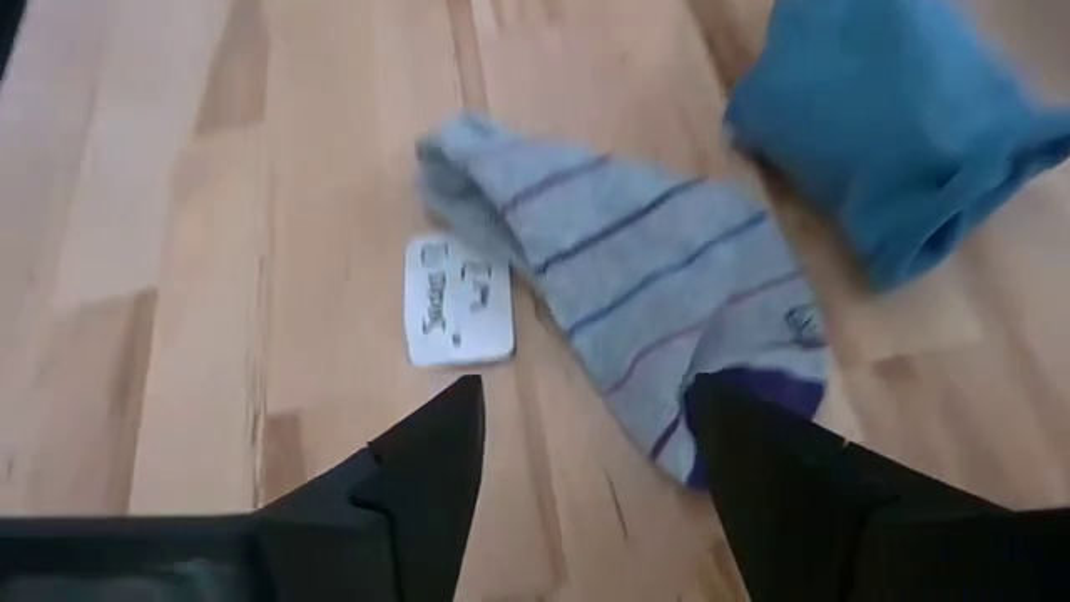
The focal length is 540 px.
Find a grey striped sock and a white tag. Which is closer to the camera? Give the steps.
Grey striped sock: at (651, 293), depth ~ 16.1 cm
White tag: at (458, 301), depth ~ 18.3 cm
Comparison: 16.1 < 18.3
Closer to the camera: grey striped sock
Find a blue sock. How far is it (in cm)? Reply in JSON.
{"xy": [905, 124], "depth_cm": 14.4}
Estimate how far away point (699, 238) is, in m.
0.17
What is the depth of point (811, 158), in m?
0.16
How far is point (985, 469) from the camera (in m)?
0.15
